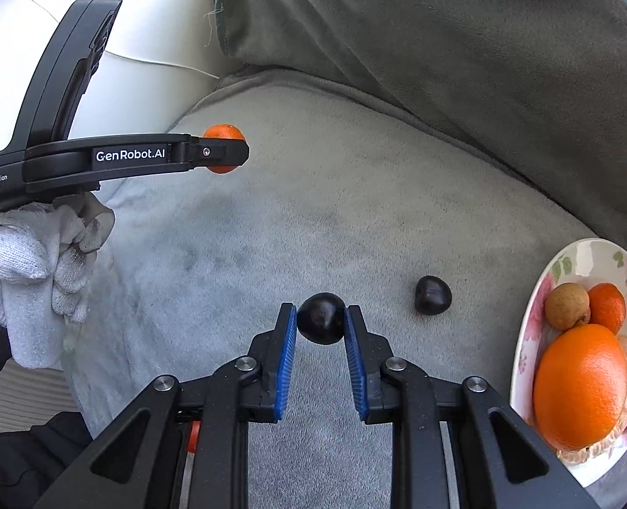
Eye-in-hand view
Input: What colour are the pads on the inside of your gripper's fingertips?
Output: Blue
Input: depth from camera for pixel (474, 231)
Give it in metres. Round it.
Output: ~0.17 m
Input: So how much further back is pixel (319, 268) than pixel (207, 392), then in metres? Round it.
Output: ~0.12 m
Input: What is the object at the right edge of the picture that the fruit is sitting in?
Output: It's a white dish with a pink and green pattern.
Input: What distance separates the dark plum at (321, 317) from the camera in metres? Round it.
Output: ~0.12 m
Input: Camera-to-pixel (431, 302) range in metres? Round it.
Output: ~0.15 m
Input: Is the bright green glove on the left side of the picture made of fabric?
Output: The glove on the left looks like fabric, but it's whitish-grey, not bright green.
